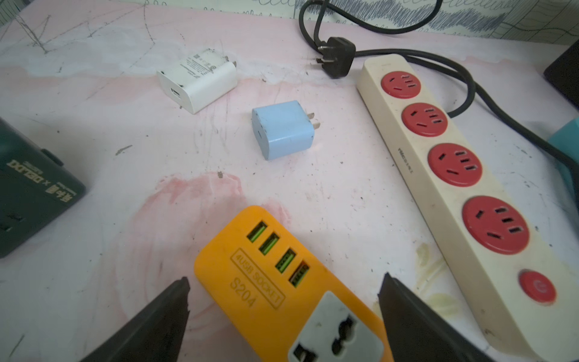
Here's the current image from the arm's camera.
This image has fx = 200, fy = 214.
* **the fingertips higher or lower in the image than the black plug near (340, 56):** lower
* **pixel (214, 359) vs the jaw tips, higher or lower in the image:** lower
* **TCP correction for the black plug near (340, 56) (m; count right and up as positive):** [0.061, 0.097]
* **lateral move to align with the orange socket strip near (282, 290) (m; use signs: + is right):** -0.002
